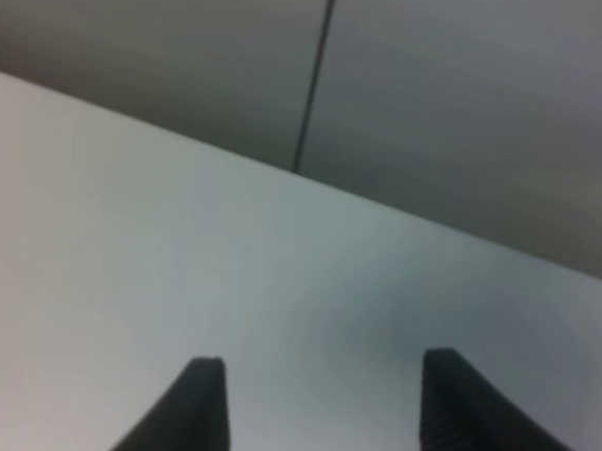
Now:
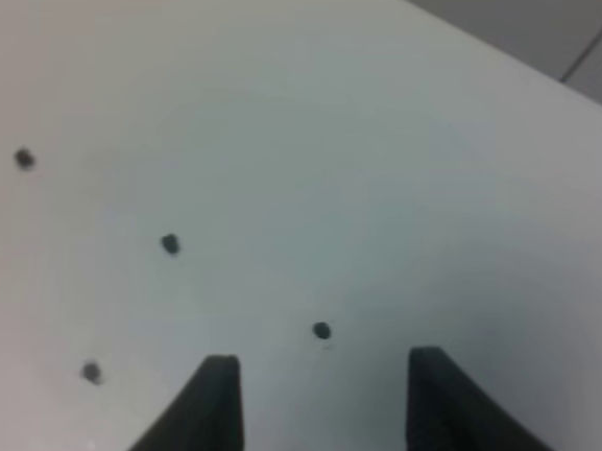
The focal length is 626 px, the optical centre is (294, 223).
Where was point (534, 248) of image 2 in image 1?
[134, 330]
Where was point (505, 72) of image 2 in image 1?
[85, 124]
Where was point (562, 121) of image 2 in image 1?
[157, 168]
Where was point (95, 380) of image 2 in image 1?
out of view
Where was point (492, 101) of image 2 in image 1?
[73, 164]
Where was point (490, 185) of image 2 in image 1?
[78, 266]
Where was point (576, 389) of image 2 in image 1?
out of view
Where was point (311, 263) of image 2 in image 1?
out of view
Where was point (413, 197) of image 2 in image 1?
out of view
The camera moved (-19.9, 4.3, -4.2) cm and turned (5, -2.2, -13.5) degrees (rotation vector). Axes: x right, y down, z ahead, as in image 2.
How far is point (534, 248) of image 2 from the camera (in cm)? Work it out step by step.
Same point in image 1: (134, 330)
Lens distortion: small
Without the rotation = (134, 330) rotated by (-5, 2.2, 13.5) degrees = (130, 347)
Shift in x = 130 - 534 = -404 px
Pixels from centre = 130 - 294 = -164 px
Depth = (focal length × move right - pixels from centre × move ahead) / shift = (626 × (-19.9) - (-164) × (-4.2)) / (-404) = (-12457.4 - 688.8) / (-404) = -13146.2 / (-404) = 32.5 cm
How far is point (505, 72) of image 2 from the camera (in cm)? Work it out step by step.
Same point in image 1: (85, 124)
Lens distortion: small
Without the rotation = (85, 124) rotated by (-5, 2.2, 13.5) degrees = (135, 138)
Shift in x = 135 - 505 = -370 px
Pixels from centre = 135 - 294 = -159 px
Depth = (focal length × move right - pixels from centre × move ahead) / shift = (626 × (-19.9) - (-159) × (-4.2)) / (-370) = (-12457.4 - 667.8) / (-370) = -13125.2 / (-370) = 35.5 cm
